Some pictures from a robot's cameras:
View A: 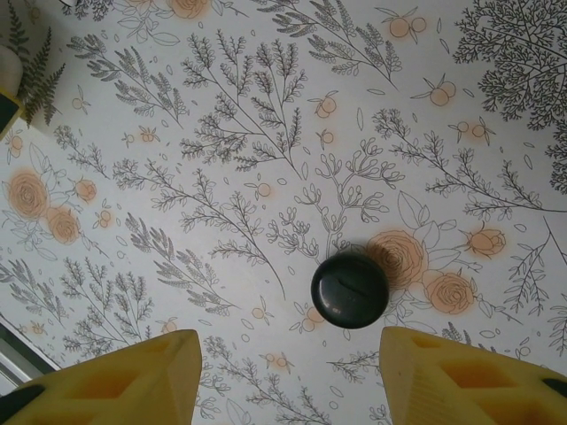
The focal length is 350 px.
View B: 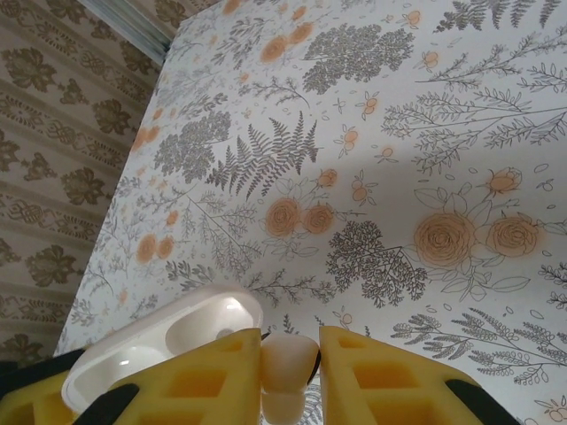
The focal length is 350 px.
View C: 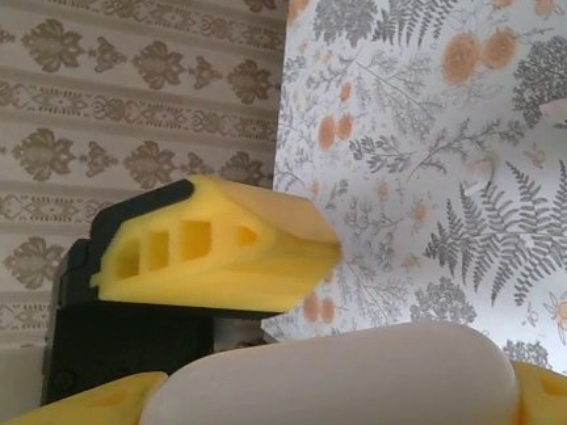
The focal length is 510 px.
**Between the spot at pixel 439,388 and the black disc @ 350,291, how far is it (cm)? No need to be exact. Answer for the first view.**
About 16 centimetres.

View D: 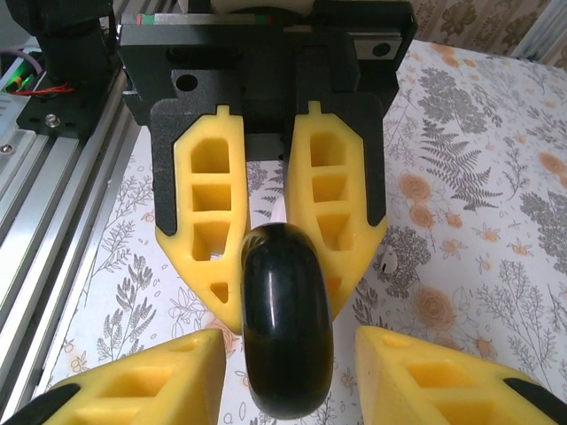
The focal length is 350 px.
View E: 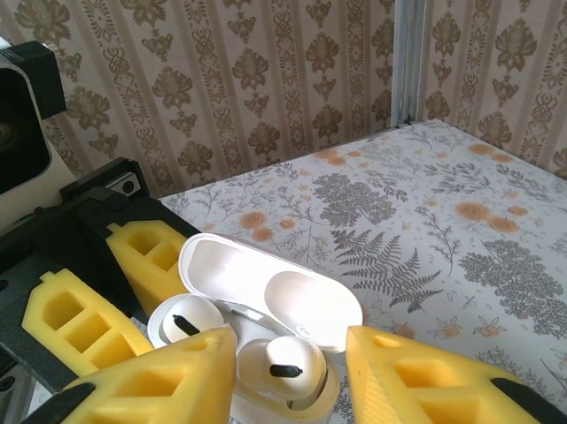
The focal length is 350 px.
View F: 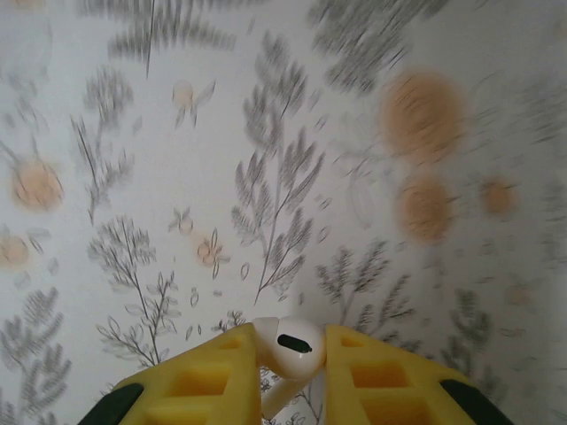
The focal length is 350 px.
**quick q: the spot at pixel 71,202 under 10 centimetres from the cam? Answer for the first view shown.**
No

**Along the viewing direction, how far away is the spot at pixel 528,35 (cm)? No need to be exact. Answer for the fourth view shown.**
About 70 centimetres from the camera.

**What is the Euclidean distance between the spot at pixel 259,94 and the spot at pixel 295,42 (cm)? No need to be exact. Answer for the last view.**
roughly 3 centimetres

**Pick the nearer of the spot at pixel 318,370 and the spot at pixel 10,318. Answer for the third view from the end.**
The spot at pixel 318,370 is the nearer one.

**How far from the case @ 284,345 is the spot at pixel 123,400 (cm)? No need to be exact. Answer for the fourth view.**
The distance is about 3 centimetres.

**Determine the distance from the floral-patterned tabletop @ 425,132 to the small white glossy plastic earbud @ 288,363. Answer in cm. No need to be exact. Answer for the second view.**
They're about 24 centimetres apart.

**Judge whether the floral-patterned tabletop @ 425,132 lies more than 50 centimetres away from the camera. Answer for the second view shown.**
No

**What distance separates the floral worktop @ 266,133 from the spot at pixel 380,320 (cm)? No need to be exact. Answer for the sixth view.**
My estimate is 10 centimetres.

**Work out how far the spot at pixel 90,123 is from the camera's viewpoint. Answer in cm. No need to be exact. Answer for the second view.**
Somewhere near 61 centimetres.

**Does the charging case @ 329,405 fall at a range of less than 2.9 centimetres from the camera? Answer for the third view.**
No

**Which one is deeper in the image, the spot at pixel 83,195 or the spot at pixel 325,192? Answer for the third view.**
My answer is the spot at pixel 83,195.

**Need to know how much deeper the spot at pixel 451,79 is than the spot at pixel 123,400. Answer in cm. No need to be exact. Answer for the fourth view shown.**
The spot at pixel 451,79 is 51 centimetres farther back.

